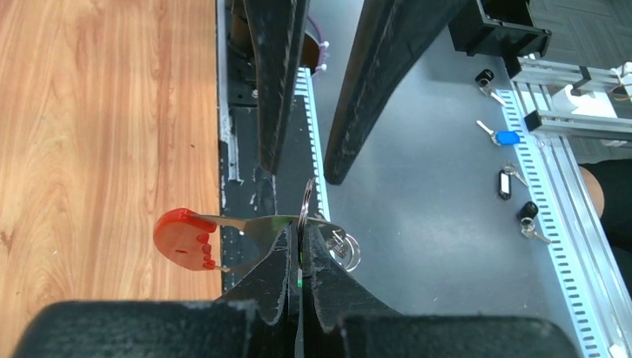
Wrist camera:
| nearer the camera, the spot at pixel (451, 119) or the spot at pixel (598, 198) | The spot at pixel (451, 119). |
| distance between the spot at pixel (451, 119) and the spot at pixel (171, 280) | 461 millimetres. |
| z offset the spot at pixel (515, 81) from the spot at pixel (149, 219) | 286 millimetres. |
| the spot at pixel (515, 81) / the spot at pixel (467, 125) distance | 171 millimetres. |
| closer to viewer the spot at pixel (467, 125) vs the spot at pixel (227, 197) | The spot at pixel (227, 197). |
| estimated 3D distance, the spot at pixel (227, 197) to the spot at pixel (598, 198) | 657 millimetres. |
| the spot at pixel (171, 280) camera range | 380 millimetres. |
